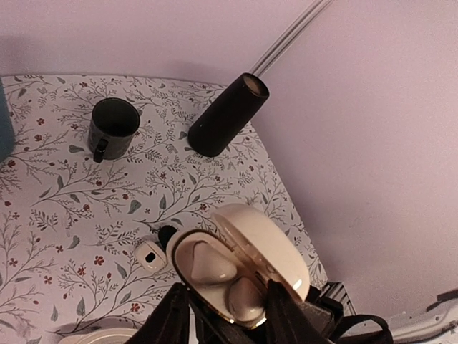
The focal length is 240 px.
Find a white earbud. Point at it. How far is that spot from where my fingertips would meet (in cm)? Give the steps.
Where the fingertips would meet: pixel (227, 292), depth ~ 9.4 cm
White earbud: pixel (212, 269), depth ~ 8.6 cm
Forward = object depth - fingertip depth = 8.6 - 9.4 = -0.8 cm
Right of the fingertips ~ -0.6 cm
Down from the fingertips ~ -1.5 cm
Distance = sqrt(forward**2 + right**2 + down**2) = sqrt((-0.8)**2 + (-0.6)**2 + (-1.5)**2) = 1.8 cm
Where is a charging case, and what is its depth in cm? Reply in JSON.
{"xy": [250, 240], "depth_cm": 8.2}
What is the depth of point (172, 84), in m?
0.65
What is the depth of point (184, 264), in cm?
8.6
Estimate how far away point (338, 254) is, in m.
0.65
